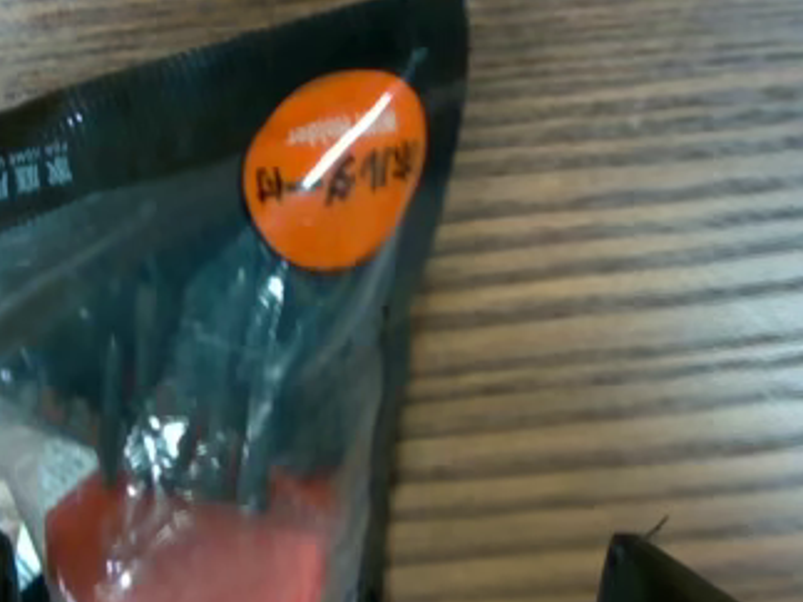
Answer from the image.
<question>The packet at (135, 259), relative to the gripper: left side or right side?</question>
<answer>left</answer>
